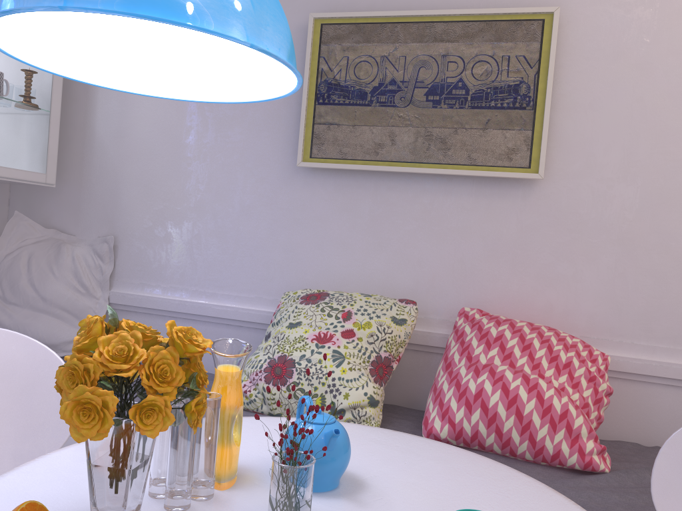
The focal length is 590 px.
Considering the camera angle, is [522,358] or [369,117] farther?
[369,117]

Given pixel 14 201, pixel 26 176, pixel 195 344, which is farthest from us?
pixel 14 201

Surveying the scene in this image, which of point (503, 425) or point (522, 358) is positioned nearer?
point (503, 425)

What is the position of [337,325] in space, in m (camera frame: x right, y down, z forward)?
(-0.01, 0.25, 2.10)

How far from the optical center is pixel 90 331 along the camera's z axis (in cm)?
88

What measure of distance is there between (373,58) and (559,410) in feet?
4.83

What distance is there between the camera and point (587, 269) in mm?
2190

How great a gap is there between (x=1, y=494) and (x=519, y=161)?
1.88 metres

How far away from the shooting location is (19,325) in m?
2.57

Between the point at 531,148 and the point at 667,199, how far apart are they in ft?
1.68

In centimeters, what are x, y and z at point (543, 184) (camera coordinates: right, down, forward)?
(76, -27, 223)

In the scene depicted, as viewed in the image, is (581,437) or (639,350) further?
(639,350)

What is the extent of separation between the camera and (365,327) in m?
2.10

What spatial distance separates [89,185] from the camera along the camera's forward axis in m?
2.81

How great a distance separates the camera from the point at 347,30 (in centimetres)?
238

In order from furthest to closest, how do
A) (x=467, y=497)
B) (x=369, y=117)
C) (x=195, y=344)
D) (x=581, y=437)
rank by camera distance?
(x=369, y=117), (x=581, y=437), (x=467, y=497), (x=195, y=344)

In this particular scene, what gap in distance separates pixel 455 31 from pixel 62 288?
2.02 meters

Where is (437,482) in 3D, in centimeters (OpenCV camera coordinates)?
(20, 47, 123)

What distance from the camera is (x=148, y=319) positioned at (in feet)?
8.94

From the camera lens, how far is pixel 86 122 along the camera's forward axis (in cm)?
282

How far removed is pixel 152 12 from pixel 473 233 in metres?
1.67

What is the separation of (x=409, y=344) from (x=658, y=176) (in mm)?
1106

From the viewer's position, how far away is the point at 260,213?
8.41 feet
